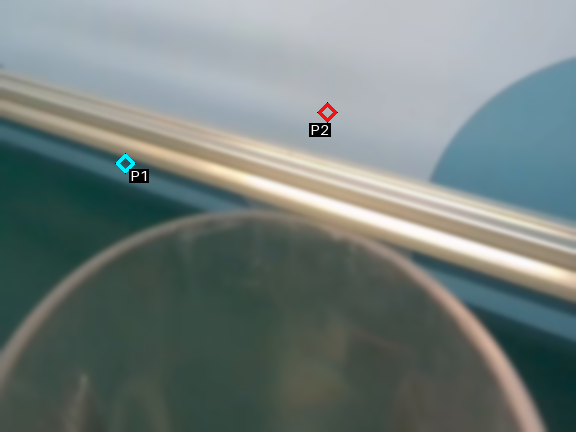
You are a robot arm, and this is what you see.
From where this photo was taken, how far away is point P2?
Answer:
approx. 14.6 inches
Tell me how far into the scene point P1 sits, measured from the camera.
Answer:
approx. 17.9 inches
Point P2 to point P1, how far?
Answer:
approx. 7.8 inches
